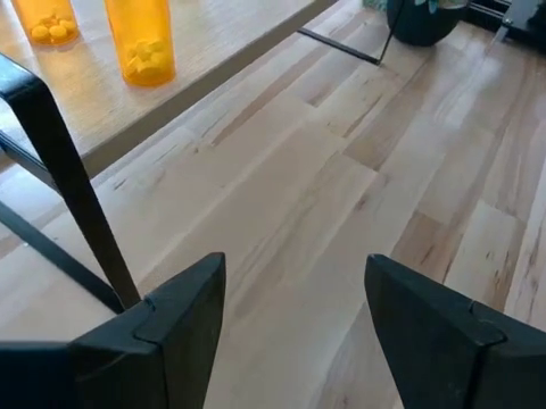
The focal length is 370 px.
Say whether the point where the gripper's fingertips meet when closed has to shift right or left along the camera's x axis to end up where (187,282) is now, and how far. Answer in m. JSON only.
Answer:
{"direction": "left", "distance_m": 0.028}

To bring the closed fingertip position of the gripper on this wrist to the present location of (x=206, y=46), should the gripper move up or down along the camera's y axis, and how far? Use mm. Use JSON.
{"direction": "up", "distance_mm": 96}

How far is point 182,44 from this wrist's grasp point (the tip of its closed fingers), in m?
0.13

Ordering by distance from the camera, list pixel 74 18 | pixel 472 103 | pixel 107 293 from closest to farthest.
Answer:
pixel 74 18, pixel 107 293, pixel 472 103

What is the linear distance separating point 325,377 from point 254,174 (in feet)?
0.57

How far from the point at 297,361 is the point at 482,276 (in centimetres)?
16.4

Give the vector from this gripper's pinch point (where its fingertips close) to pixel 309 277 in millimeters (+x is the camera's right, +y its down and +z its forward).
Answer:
(18, 34, 163)

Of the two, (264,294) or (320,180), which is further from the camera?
(320,180)

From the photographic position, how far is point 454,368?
67mm

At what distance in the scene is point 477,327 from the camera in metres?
0.07

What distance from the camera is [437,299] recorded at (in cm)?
7.6

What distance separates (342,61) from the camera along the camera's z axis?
1.500ft

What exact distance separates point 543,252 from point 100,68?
0.35m

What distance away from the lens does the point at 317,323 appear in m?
0.25

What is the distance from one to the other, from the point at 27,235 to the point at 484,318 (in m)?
0.30

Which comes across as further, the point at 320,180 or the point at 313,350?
the point at 320,180

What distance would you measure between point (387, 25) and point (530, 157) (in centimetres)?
27.5

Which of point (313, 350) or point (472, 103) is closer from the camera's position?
point (313, 350)

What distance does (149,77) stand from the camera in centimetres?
15.2

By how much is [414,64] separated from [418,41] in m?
0.04

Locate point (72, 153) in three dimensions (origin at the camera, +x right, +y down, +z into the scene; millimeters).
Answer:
(-65, -16, 118)

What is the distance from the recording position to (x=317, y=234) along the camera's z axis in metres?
0.30

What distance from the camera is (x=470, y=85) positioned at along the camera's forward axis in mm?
455

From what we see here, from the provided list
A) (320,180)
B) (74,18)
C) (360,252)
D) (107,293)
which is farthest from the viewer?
(320,180)

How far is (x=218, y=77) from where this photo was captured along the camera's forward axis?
173 mm

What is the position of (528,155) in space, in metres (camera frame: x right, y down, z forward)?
(0.267, -0.052, 0.384)

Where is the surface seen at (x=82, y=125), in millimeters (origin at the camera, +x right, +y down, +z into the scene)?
(-71, -29, 136)
